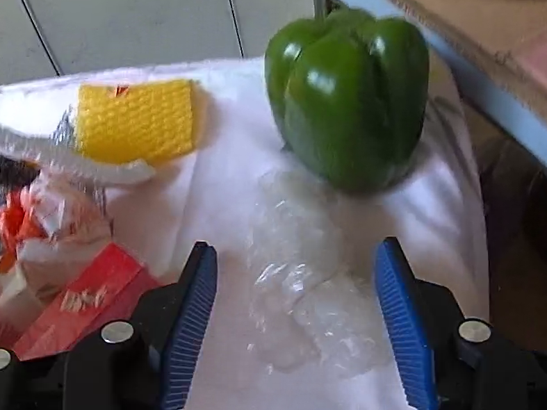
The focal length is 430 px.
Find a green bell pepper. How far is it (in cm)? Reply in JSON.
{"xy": [349, 107], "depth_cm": 18.1}
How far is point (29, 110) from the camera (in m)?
0.30
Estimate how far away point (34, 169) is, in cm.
21.4
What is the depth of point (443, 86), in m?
0.27
